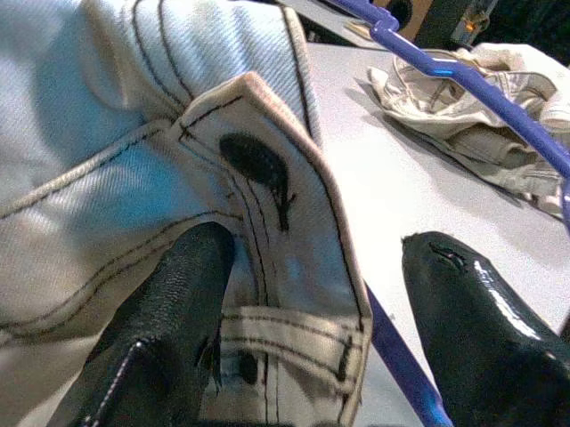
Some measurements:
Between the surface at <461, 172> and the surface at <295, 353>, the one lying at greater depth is the surface at <461, 172>.
